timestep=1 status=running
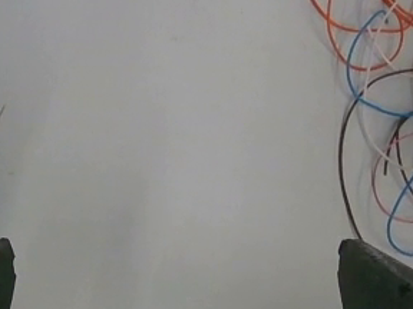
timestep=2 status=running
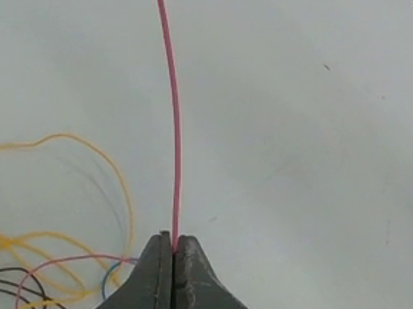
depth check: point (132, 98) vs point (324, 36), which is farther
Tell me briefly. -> Point (324, 36) is deeper.
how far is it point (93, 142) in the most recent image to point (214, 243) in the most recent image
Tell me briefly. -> It's about 12.5 cm.
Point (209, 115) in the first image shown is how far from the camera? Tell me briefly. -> It's 32.3 cm away.
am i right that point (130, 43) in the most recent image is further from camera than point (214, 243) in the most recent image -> yes
